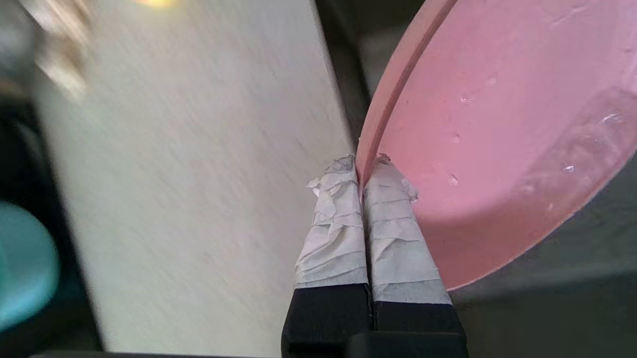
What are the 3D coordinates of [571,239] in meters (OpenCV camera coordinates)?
(0.336, 0.080, 0.446)

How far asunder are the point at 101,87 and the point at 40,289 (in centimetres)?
20.1

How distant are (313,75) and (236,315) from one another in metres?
0.222

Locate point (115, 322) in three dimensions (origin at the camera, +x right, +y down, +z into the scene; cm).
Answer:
(-19.9, 14.1, 33.4)

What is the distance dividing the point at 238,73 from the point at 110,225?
189mm

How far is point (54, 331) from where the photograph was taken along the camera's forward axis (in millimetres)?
347

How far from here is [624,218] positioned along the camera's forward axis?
436mm

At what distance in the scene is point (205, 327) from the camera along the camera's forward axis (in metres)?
0.312

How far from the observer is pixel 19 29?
0.336 meters

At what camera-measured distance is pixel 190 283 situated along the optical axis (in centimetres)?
31.2

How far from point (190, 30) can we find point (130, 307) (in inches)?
10.47

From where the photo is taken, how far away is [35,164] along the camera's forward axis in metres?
0.344

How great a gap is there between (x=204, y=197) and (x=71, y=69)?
0.619 ft

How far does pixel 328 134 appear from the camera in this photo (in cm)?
28.8

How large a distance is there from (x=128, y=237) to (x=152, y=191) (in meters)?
0.050

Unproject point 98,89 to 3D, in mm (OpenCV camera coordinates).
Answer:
(-211, -86, 331)

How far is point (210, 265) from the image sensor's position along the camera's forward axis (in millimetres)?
308

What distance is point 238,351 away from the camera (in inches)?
12.04
